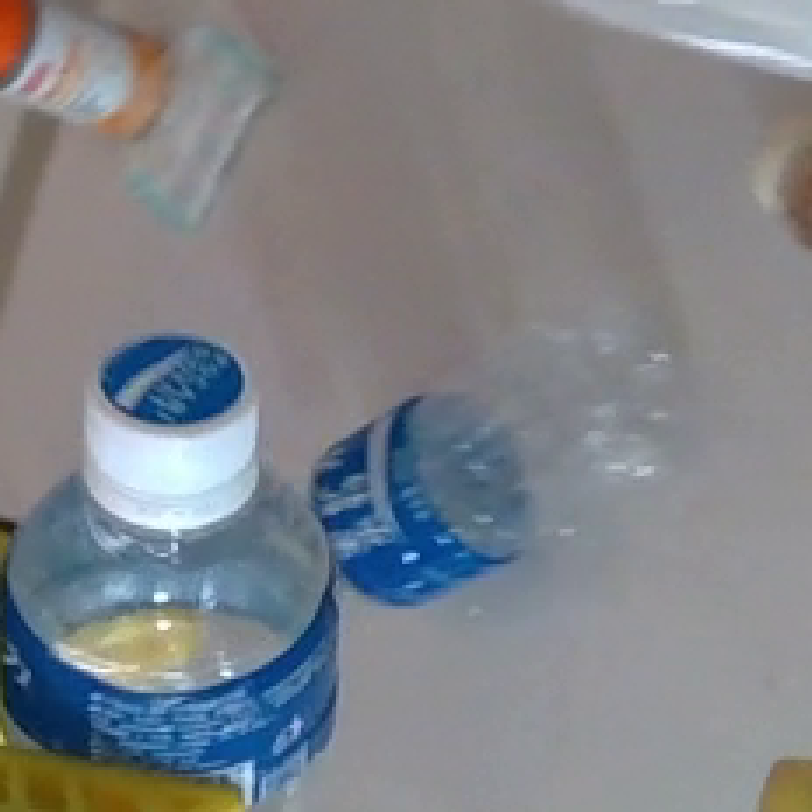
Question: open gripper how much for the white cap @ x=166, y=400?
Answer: 2.9 cm.

